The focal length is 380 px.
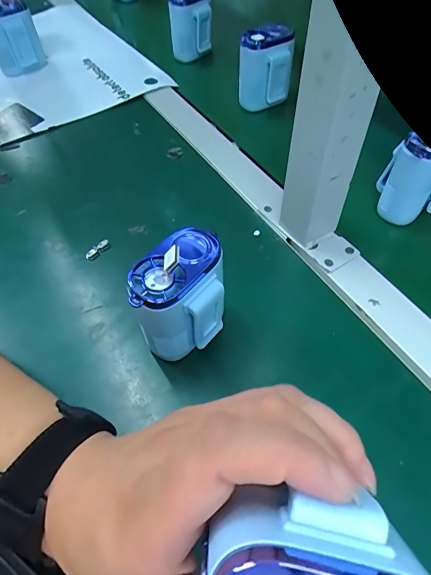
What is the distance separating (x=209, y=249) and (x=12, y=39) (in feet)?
1.606

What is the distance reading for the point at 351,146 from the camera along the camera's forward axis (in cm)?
28.0

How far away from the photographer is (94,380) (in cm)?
28.2

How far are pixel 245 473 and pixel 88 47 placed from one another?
0.619 meters

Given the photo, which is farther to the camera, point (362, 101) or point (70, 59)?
point (70, 59)

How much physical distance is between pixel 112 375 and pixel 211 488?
0.621 feet

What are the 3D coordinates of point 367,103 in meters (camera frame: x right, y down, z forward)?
(0.100, -0.121, 0.255)

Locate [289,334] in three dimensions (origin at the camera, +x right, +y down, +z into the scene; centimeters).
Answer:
(5.7, 3.6, 29.7)

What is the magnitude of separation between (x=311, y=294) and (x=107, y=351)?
171 mm

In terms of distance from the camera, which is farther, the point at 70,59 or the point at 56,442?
the point at 70,59

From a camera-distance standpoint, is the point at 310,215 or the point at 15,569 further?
the point at 310,215

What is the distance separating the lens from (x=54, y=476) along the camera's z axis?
0.551ft

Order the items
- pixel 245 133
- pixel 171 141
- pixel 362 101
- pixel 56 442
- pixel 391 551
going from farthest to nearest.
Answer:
pixel 245 133 → pixel 171 141 → pixel 362 101 → pixel 56 442 → pixel 391 551

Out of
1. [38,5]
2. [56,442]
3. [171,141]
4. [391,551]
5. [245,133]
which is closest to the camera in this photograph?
[391,551]

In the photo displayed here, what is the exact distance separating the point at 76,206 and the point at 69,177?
52mm

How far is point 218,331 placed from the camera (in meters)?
0.285

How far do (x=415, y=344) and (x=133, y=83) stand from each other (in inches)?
24.31

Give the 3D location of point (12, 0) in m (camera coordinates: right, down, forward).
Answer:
(-0.276, -0.389, 0.515)

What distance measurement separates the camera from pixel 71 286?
0.337 meters

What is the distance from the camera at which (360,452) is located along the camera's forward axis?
0.494 ft

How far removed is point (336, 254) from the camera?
34.1cm

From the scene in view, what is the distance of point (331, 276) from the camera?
33.0cm

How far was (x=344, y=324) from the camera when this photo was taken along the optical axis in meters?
0.305
